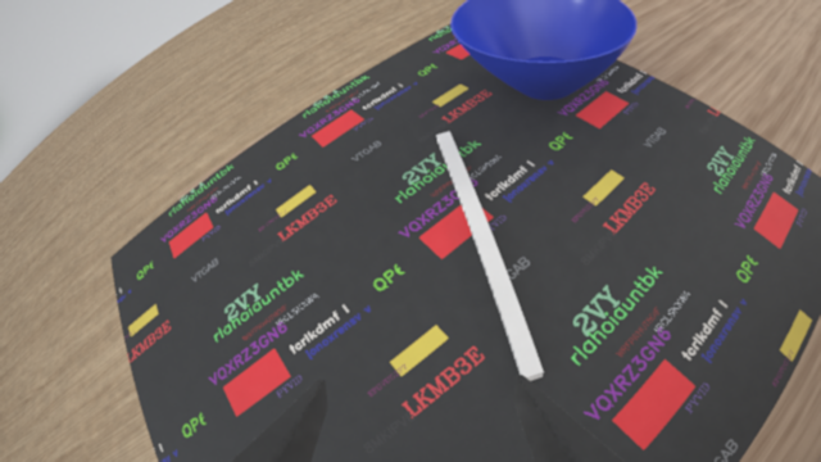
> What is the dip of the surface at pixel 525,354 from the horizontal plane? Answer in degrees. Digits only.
1
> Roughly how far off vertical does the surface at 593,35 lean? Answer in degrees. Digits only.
37
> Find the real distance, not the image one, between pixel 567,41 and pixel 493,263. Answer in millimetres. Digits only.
234
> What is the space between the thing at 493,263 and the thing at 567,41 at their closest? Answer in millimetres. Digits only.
56
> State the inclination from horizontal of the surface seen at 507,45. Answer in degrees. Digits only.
50
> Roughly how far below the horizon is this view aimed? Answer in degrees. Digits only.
51
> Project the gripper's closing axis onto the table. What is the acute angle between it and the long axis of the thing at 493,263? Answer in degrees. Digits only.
80
